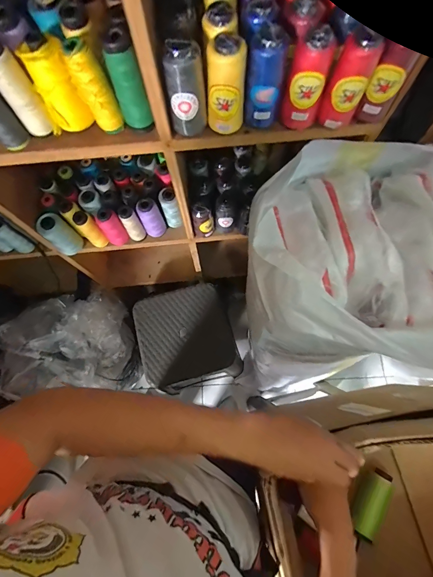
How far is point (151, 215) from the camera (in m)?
0.658
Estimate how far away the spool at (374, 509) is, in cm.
53.1
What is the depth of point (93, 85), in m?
0.358
